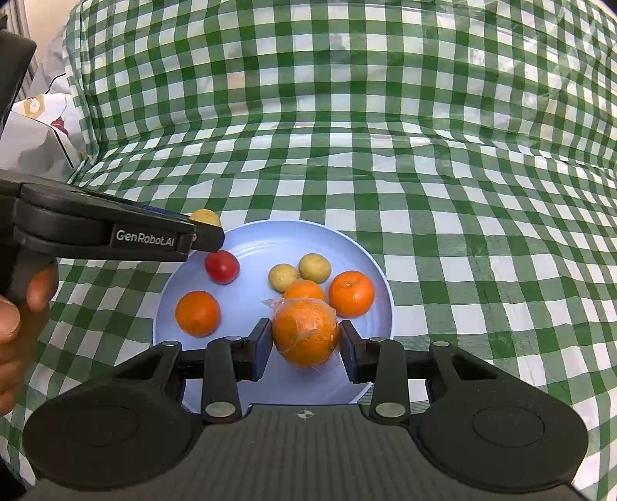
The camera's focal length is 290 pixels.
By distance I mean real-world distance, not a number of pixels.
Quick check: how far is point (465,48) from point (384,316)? 472 mm
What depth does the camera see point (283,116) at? 473 mm
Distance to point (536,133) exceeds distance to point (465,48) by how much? 55 mm
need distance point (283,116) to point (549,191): 484 mm
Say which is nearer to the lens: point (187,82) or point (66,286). point (66,286)
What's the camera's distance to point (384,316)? 217 mm
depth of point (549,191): 337 mm
